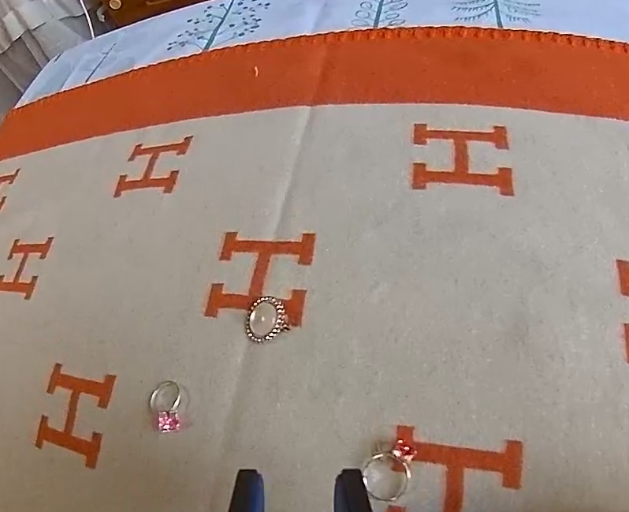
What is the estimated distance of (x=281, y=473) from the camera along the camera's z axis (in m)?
0.160

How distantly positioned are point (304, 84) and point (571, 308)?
0.627ft

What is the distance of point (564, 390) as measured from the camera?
0.488 feet

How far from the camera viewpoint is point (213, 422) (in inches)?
6.99

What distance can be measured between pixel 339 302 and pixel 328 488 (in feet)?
0.238

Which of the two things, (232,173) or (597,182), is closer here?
(597,182)

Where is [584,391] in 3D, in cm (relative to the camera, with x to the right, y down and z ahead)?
(9.6, 4.3, 14.6)

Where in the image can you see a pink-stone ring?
[168, 407]

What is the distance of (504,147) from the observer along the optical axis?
0.212 m

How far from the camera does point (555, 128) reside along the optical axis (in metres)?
0.211

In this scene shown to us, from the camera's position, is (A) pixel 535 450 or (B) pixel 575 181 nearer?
(A) pixel 535 450

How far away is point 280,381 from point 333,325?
3.0 cm

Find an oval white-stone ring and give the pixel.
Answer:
(266,320)

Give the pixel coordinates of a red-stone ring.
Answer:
(388, 470)

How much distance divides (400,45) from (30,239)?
0.864 ft

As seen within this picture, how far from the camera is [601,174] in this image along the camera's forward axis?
7.53 inches

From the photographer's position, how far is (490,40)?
0.258 metres

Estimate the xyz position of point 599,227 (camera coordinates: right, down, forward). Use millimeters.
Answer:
(119, -17, 178)

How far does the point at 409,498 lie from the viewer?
0.144 m
